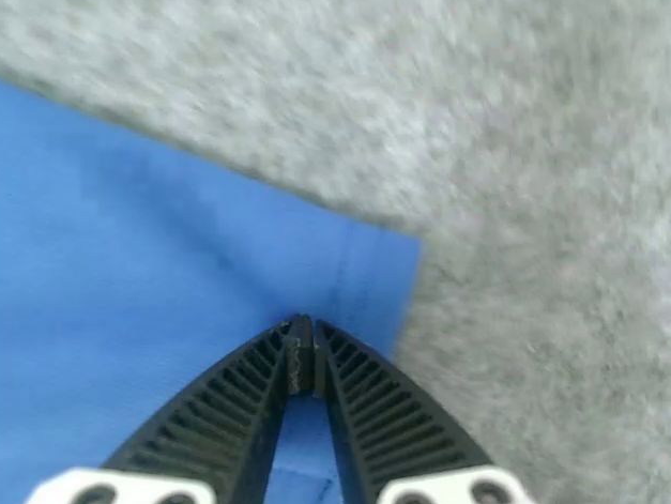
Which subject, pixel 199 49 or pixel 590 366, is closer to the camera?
pixel 199 49

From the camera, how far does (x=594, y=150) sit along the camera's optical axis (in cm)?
14.2

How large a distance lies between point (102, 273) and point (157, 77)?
2.03 inches

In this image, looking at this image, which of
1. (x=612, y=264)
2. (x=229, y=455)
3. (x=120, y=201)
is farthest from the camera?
(x=612, y=264)

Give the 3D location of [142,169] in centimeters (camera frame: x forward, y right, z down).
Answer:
(12.1, -4.7, -2.0)

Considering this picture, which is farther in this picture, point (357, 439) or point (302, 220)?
point (302, 220)

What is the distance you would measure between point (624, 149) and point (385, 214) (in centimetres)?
7.6

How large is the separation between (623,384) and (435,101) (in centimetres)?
10.5

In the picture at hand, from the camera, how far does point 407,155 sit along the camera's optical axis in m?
0.135

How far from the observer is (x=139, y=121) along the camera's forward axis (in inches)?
4.93

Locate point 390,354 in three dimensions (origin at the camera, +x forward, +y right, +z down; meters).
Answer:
(0.138, 0.016, 0.029)

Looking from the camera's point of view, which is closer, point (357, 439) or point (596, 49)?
point (357, 439)

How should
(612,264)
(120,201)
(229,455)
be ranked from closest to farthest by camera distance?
(229,455)
(120,201)
(612,264)

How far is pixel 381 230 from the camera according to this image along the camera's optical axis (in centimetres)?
13.5

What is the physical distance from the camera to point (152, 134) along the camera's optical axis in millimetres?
126

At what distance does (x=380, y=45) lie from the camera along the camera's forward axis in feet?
0.433

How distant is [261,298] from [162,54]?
0.221 ft

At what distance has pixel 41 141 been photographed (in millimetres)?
122

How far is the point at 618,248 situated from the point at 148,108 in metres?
0.140

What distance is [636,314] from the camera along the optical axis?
0.484ft

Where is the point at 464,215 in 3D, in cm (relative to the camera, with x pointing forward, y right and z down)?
(13.8, 3.7, -1.1)

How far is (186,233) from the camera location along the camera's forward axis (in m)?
0.124

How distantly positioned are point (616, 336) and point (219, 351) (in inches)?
4.67
